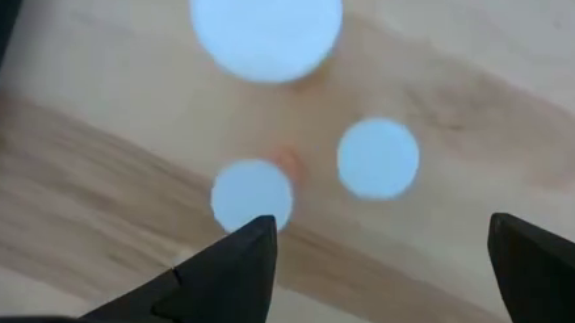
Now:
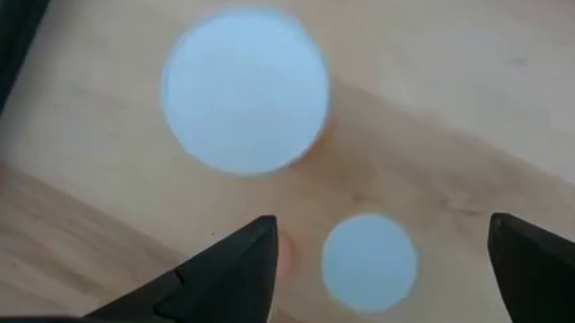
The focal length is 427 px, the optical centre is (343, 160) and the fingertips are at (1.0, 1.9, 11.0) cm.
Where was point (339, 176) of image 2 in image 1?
[339, 98]
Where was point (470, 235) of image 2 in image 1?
[457, 147]
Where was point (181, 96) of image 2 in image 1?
[210, 9]
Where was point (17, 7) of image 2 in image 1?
out of view
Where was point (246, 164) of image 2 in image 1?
[268, 70]
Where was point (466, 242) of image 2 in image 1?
[453, 153]
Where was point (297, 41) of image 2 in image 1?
out of view
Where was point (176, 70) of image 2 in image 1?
out of view
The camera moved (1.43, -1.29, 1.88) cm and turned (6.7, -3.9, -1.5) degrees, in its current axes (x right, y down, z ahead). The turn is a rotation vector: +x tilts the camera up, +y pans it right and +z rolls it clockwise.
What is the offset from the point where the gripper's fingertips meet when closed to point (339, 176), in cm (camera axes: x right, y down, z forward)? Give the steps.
Match in image 1: (339, 98)
Lens distortion: small
With the camera's turn undone = (339, 98) rotated by (-6.7, 3.9, 1.5) degrees = (369, 149)
Parallax in x = 369 - 339 = 30 px
Pixels from centre = 369 - 343 = 26 px
Depth = (focal length * move right - pixels from centre * move ahead) / parallax = (427 * 1.43 - 26 * 1.88) / 30 = (610.61 - 48.88) / 30 = 561.73 / 30 = 18.7 cm
Right of the camera = (x - centre x) * depth / focal length = (339 - 343) * 18.7 / 427 = -0.2 cm
Down from the camera = (y - centre y) * depth / focal length = (176 - 160) * 18.7 / 427 = 0.7 cm
Offset = (right, down, depth) - fingertips = (-0.2, 0.7, 18.7) - (1.0, 1.9, 11.0) = (-1.2, -1.2, 7.7) cm
Would the fingertips close on that exact spot? no
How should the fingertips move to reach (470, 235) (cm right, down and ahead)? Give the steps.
Match in image 1: (457, 147)
Lens distortion: small
With the camera's turn undone = (457, 147) rotated by (-6.7, 3.9, 1.5) degrees = (489, 201)
Parallax in y = 201 - 235 = -34 px
Pixels from centre = 201 - 160 = 41 px
Depth = (focal length * move down - pixels from centre * move ahead) / parallax = (427 * (-1.29) - 41 * 1.88) / (-34) = (-550.83 - 77.08) / (-34) = -627.91 / (-34) = 18.5 cm
Right of the camera = (x - centre x) * depth / focal length = (470 - 343) * 18.5 / 427 = 5.5 cm
Down from the camera = (y - centre y) * depth / focal length = (235 - 160) * 18.5 / 427 = 3.2 cm
Offset = (right, down, depth) - fingertips = (5.5, 3.2, 18.5) - (1.0, 1.9, 11.0) = (4.5, 1.3, 7.5) cm
Would the fingertips close on that exact spot? no
